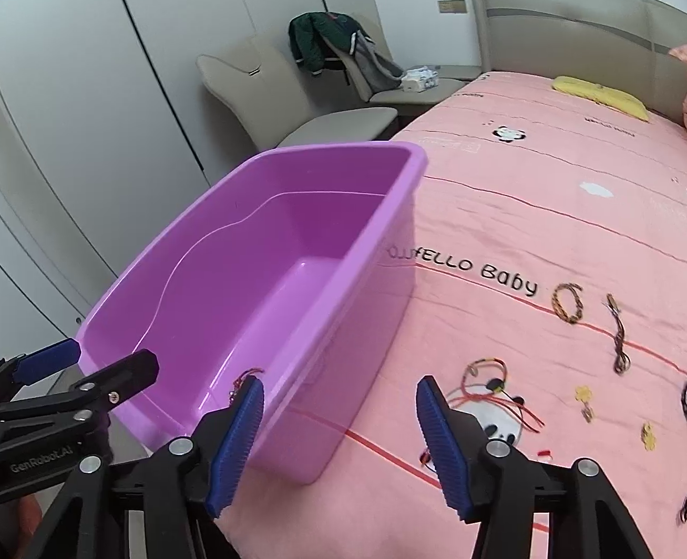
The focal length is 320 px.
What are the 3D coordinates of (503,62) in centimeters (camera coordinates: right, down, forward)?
(82.4, -115.4, 125.7)

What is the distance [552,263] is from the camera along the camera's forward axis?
396 millimetres

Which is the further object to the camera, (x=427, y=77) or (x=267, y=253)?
(x=427, y=77)

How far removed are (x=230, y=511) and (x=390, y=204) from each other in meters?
0.339

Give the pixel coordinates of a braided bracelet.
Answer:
(568, 302)

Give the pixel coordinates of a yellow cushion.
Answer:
(601,90)

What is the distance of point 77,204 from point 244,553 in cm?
110.5

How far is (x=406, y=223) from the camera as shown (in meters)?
0.320

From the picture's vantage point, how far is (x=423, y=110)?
119.6 cm

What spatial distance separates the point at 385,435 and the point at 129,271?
12.44 inches

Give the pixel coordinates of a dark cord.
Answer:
(619, 338)

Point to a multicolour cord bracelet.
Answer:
[485, 372]

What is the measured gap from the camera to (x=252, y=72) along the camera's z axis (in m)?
1.007

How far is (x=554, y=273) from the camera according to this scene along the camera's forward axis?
1.261 ft

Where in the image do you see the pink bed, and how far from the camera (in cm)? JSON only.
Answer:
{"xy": [549, 203], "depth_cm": 49.6}

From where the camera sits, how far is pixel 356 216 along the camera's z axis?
0.422 metres

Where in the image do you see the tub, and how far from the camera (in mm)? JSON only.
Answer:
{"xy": [212, 225], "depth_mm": 379}

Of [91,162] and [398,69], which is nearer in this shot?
[91,162]

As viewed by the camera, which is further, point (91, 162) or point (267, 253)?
point (91, 162)

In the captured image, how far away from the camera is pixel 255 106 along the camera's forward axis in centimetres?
102.4

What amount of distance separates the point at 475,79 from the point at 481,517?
1759 millimetres

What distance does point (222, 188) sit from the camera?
0.383 meters

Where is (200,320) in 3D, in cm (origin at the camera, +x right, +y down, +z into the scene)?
(-17.9, 4.8, 37.4)
